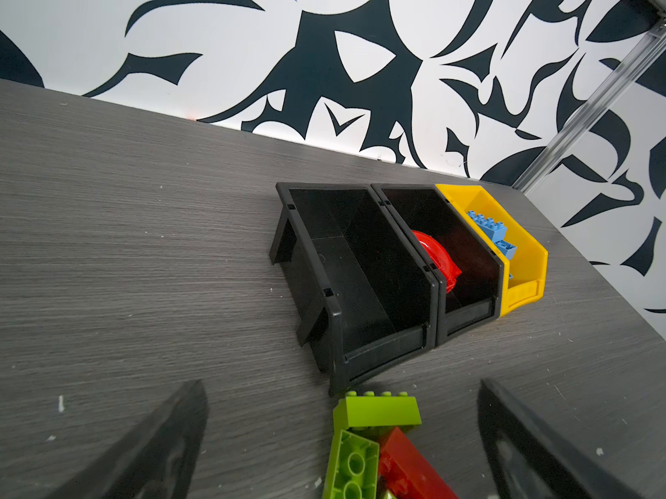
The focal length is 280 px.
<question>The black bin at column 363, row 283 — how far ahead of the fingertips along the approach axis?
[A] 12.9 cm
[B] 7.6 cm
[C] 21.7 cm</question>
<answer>[C]</answer>
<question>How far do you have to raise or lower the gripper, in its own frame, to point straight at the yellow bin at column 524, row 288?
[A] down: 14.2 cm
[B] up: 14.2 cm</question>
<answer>[A]</answer>
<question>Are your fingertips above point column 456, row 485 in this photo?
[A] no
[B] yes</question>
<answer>[B]</answer>
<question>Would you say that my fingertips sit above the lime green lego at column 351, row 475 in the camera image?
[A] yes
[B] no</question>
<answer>[A]</answer>
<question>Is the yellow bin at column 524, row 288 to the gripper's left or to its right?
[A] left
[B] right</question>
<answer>[B]</answer>
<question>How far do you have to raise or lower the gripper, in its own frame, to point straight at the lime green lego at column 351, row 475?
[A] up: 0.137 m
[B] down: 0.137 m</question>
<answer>[B]</answer>
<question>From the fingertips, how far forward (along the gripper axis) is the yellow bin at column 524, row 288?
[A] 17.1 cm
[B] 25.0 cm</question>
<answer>[B]</answer>
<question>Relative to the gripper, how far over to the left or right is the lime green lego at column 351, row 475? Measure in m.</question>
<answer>Right: 0.010 m</answer>
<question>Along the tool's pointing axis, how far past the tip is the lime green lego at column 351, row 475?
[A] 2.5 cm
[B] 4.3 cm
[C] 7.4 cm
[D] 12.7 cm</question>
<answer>[B]</answer>
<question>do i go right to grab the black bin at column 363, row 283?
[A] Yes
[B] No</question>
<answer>[A]</answer>
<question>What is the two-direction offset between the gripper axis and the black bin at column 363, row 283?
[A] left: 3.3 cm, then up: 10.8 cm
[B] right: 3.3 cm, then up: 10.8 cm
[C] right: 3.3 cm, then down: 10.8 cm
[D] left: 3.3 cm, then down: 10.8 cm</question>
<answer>[C]</answer>
